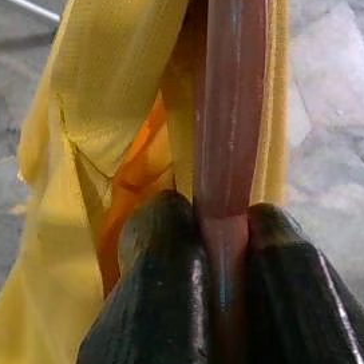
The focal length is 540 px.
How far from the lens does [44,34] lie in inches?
38.04

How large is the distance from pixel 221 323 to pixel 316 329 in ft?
0.050

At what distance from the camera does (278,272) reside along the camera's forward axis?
0.227ft

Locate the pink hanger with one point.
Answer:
(233, 58)

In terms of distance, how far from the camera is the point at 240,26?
0.077 m

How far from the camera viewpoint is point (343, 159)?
1.003 meters

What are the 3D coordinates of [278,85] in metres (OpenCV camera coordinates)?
(0.020, -0.020, 0.113)

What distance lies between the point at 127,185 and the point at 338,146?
3.073ft

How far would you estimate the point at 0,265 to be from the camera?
75.8cm

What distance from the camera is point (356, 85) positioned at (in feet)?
3.601

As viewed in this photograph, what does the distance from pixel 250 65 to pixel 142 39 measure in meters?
0.028

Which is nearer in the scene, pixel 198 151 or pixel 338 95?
pixel 198 151

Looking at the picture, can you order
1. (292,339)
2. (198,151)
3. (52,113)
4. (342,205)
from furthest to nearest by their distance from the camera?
(342,205) > (52,113) > (198,151) > (292,339)

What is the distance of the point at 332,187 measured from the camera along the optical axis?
0.969 meters

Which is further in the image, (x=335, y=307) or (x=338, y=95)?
(x=338, y=95)

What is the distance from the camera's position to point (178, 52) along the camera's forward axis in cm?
10.1

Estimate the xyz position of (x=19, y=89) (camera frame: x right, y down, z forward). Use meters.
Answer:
(-0.269, -0.154, 0.902)

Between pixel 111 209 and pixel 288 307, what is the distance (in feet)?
0.234
